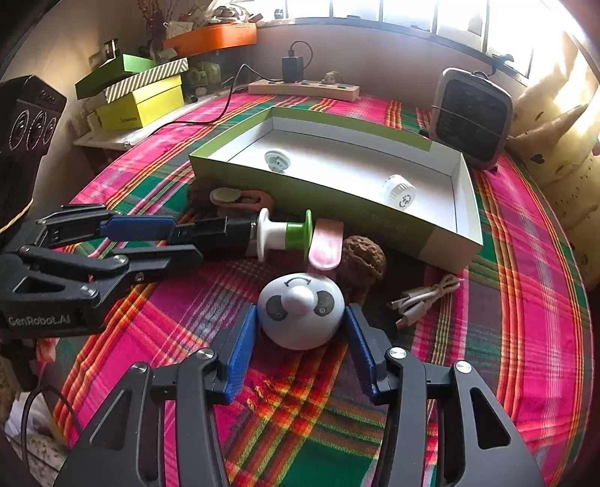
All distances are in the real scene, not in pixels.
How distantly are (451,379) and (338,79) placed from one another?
23.23 inches

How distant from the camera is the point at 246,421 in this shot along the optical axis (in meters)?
0.09

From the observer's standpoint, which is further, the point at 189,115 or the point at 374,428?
the point at 189,115

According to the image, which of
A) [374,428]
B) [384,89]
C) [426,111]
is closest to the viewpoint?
[374,428]

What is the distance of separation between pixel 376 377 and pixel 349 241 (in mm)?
79

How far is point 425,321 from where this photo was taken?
12.2 centimetres

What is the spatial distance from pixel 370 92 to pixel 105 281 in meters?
0.66

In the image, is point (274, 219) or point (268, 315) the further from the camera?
point (274, 219)

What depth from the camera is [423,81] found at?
0.39 m

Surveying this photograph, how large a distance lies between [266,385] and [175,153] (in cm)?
30.0

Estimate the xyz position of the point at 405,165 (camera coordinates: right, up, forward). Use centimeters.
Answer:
(11.8, 9.5, 22.4)

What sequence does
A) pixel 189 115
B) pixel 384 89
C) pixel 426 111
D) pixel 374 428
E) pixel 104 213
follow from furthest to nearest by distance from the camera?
pixel 384 89, pixel 426 111, pixel 189 115, pixel 104 213, pixel 374 428

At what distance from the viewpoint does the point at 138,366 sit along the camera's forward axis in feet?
0.20

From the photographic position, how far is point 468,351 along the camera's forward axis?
0.11m

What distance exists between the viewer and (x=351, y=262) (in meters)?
0.12

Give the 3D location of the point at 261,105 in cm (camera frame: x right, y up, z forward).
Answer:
(-7.1, 28.2, 37.8)

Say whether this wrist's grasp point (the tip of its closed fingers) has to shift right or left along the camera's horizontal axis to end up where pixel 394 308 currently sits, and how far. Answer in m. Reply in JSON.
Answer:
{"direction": "right", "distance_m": 0.053}

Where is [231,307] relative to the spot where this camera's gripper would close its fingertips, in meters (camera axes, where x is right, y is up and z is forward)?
(-0.041, 0.003, 0.002)

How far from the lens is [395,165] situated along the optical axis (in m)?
0.22

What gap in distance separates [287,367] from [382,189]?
0.472 feet

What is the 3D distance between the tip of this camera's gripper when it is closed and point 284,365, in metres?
0.03

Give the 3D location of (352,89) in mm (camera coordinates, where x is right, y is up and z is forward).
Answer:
(112, 336, 385)

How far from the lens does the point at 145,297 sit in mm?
134

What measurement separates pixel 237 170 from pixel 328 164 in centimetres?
9.9

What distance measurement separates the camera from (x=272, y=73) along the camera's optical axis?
55.5 centimetres

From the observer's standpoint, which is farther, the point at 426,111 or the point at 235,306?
the point at 426,111

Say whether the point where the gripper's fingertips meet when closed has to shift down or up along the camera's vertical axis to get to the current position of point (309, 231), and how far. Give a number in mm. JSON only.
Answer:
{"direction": "up", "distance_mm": 48}
